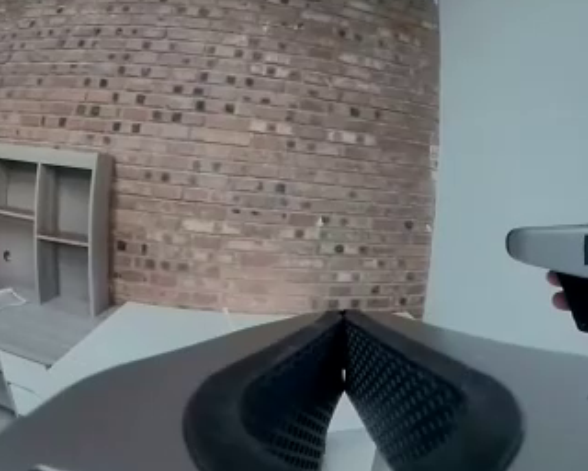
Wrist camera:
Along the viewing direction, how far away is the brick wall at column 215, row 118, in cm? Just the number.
100.6
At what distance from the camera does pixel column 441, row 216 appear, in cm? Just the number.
111.7
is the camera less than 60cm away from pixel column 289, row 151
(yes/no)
no
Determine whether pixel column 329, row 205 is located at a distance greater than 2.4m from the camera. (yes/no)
no
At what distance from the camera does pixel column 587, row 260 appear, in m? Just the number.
0.112
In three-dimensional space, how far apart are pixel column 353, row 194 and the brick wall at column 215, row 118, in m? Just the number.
0.624
